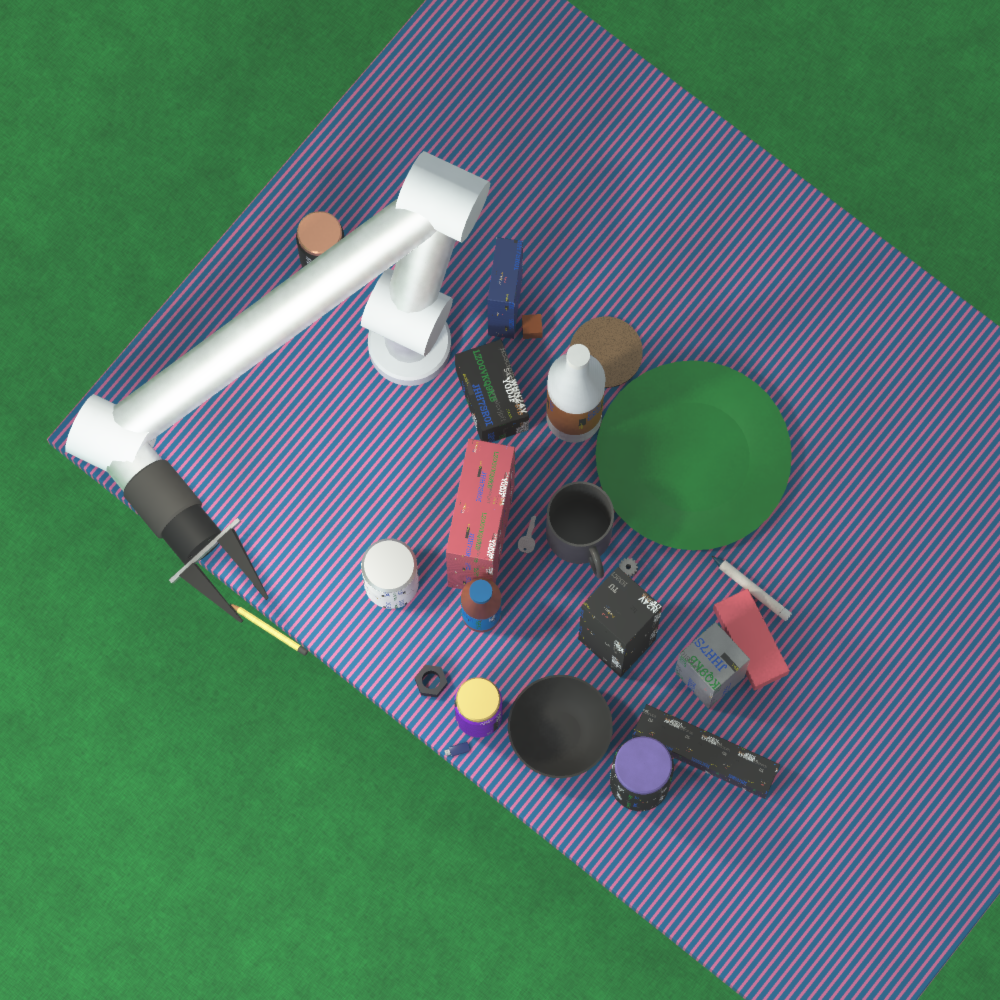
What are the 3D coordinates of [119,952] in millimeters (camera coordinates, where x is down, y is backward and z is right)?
(710, -5763, -597)

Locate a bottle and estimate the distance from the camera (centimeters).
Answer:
(481, 605), 483.9 centimeters

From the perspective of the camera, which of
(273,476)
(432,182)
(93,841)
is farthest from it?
(93,841)

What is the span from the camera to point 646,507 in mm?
4985

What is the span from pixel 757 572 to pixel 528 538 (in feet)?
1.028

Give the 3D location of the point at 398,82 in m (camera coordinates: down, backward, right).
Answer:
(-0.584, -5.141, -0.142)

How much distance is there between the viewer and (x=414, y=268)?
4.792 meters

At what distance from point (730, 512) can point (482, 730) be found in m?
0.459

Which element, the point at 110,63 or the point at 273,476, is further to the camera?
the point at 110,63

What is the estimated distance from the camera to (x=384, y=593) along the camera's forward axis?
486.6cm

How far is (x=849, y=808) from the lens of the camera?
4897 millimetres

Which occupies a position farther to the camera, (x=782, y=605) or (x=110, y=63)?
(x=110, y=63)

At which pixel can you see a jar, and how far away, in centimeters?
(478, 707), 480.9 centimeters

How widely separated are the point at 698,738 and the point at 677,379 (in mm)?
504

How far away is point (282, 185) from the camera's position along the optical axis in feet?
16.750

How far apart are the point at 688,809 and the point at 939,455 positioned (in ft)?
1.965

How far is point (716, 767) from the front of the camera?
4.871 meters

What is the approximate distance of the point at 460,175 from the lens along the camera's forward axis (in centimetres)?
471.4

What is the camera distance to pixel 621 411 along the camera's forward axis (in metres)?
5.014
